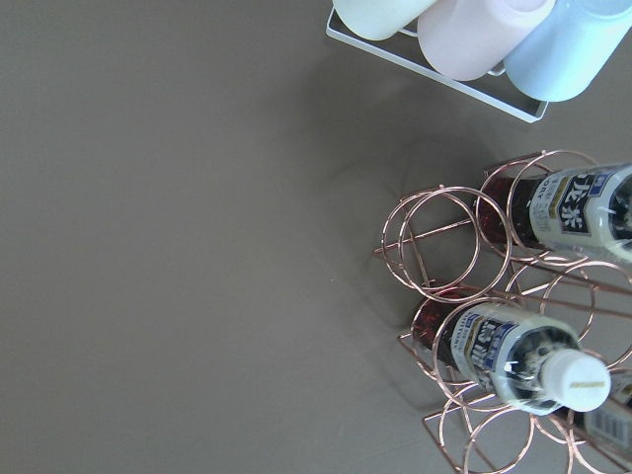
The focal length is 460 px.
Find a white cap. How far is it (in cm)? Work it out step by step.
Pixel: (574, 377)
Edge pixels: (563, 404), (587, 355)
Apparent span = sqrt((587 - 563)^2 + (404 - 355)^2) = 55 px
Real span: about 3.3 cm
Distance from the camera = focal length * real span / apparent span = 460 * 3.3 / 55 = 27.6 cm
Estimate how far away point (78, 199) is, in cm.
42.5
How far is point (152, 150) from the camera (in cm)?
43.0
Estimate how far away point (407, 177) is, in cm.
45.0
